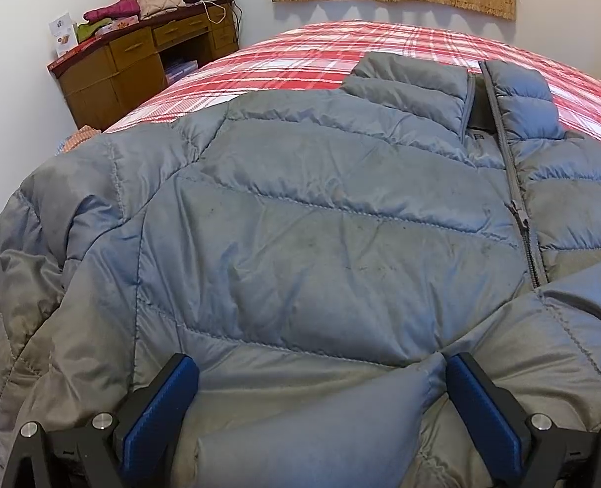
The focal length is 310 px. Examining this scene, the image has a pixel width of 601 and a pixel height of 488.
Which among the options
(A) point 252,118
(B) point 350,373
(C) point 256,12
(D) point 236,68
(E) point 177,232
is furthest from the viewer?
(C) point 256,12

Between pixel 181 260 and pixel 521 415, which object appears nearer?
pixel 521 415

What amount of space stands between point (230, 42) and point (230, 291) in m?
2.282

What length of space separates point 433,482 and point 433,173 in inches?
5.43

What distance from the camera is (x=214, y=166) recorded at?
13.9 cm

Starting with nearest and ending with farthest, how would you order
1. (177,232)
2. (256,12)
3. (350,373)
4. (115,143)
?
(350,373)
(177,232)
(115,143)
(256,12)

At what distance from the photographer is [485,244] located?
11.5cm

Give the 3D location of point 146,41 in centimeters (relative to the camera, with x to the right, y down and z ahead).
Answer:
(-80.5, -105.6, 116.5)

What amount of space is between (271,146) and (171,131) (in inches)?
2.71

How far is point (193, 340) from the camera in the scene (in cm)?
9.9

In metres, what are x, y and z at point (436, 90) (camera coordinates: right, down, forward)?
(0.101, -0.119, 0.195)

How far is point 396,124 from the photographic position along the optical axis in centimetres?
17.6

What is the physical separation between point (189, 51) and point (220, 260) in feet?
7.156

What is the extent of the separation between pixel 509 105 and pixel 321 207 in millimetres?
176

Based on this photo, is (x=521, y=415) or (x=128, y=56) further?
(x=128, y=56)

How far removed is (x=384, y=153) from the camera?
0.500 feet

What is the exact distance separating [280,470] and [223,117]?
188 mm

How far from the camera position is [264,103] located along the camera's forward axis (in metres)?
0.191

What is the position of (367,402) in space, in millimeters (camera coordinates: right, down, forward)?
(18, 44, 75)

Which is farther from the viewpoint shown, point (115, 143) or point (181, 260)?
point (115, 143)

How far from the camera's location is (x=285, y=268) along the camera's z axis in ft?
0.345

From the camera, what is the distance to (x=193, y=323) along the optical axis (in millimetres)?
102

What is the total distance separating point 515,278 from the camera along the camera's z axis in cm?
10.2
